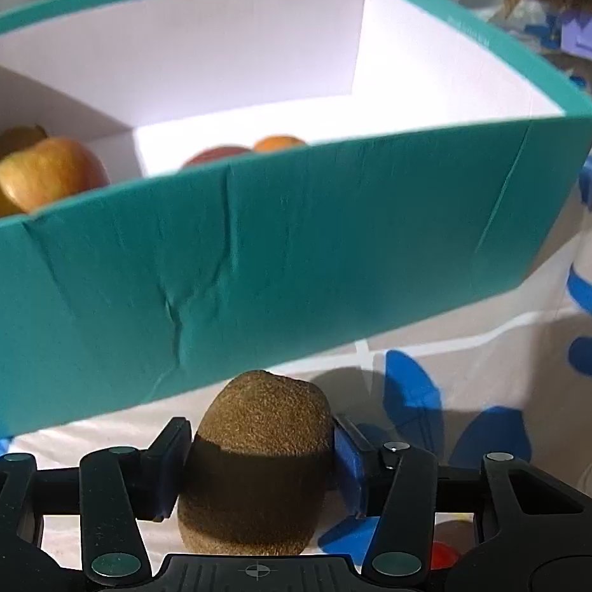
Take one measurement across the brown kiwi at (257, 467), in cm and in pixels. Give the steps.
Physical size ≈ 3.8 cm
Edge pixels: (190, 452), (328, 483)
Size in pixels = √((328 - 190)² + (483 - 452)²) = 141 px
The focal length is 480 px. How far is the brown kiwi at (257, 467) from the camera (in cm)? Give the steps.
Depth = focal length · physical size / size in pixels = 480 · 3.8 / 141 = 12.9 cm
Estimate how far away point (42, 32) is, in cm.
22.7
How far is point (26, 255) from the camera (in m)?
0.107
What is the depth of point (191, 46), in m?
0.268
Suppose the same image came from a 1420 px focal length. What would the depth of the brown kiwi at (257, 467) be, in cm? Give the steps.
Depth = focal length · physical size / size in pixels = 1420 · 3.8 / 141 = 38.3 cm
